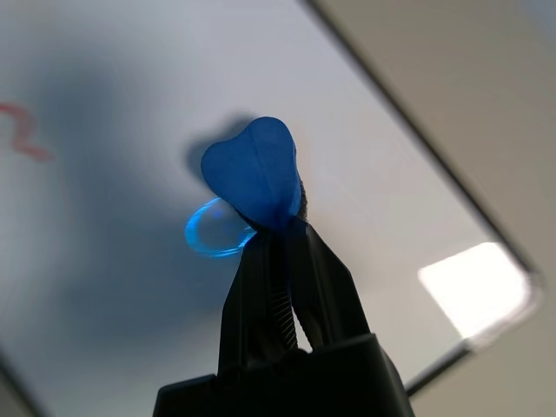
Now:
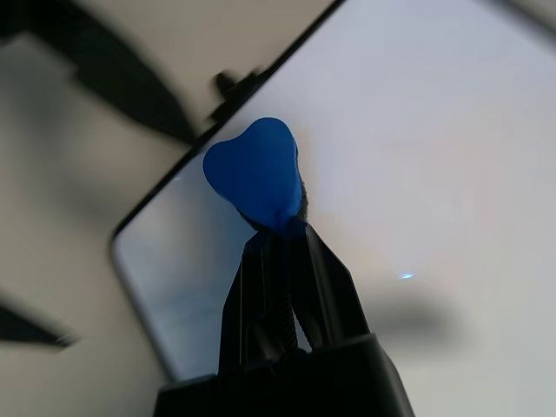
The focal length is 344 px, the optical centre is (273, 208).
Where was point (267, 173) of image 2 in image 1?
moved
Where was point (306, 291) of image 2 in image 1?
on the gripper
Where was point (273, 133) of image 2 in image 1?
moved
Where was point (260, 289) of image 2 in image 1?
on the gripper
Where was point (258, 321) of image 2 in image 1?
on the gripper
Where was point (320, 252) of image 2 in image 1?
on the gripper
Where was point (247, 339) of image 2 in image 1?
on the gripper
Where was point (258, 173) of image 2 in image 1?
moved
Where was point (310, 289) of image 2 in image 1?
on the gripper
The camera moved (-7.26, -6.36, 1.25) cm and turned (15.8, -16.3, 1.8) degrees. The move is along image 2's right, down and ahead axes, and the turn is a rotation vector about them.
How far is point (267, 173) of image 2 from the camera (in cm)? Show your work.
Match in image 1: it moved, so can't triangulate
Estimated depth ≈ 12.9 cm
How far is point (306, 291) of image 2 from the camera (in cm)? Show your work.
Match in image 1: it moves with the camera, so can't triangulate
Estimated depth ≈ 9.0 cm
